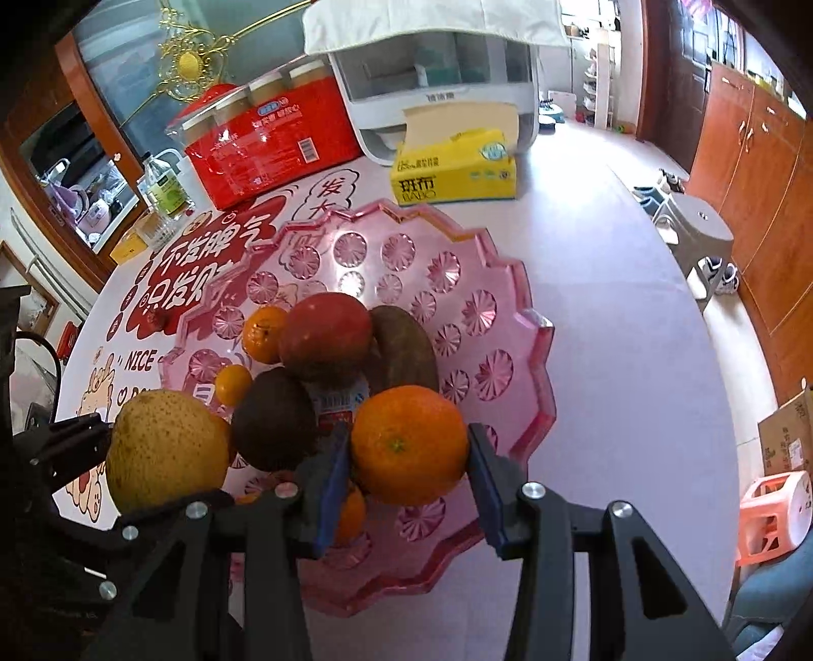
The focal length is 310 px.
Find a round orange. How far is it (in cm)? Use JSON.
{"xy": [409, 444], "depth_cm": 9.8}
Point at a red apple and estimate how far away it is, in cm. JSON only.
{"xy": [324, 335], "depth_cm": 18.2}
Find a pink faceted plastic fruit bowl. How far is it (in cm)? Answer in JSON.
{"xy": [533, 365], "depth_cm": 14.2}
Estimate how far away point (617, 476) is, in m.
0.156
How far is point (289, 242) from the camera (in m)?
0.243
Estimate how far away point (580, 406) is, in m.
0.186
